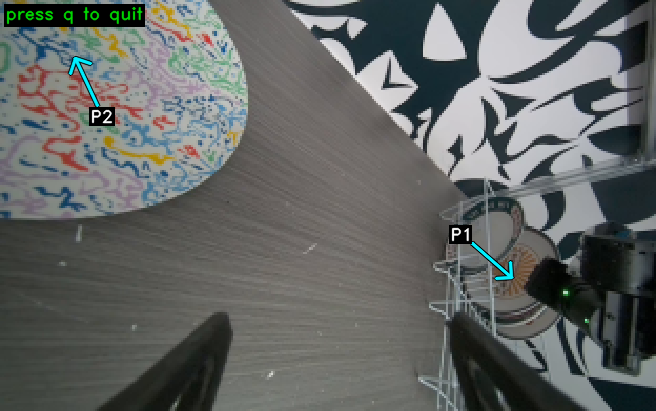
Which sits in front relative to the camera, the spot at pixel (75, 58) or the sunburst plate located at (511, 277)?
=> spot at pixel (75, 58)
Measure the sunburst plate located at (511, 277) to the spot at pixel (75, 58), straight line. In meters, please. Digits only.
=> 0.685
